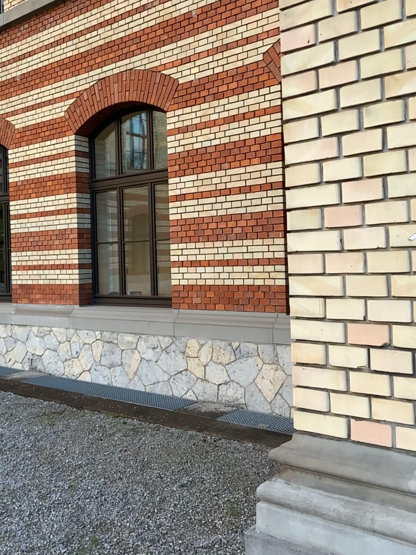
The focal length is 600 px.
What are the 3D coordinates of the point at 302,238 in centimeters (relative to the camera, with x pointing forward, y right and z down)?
(188, 30, -12)

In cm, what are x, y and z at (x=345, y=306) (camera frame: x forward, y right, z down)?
(180, 41, 9)

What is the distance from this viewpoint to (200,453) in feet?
16.0

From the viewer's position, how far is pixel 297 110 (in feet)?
6.11

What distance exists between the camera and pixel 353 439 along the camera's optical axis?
1803 mm

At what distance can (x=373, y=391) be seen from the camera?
1.75m

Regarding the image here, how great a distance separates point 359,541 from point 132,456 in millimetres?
3354

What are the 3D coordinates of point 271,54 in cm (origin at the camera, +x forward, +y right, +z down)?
(240, 26, -90)

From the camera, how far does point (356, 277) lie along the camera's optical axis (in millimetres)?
1775

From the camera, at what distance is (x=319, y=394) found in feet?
6.13

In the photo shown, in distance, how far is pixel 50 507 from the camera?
13.0ft

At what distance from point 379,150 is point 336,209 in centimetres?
21

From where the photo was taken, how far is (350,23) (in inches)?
68.1

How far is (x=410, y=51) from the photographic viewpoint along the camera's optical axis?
1628mm
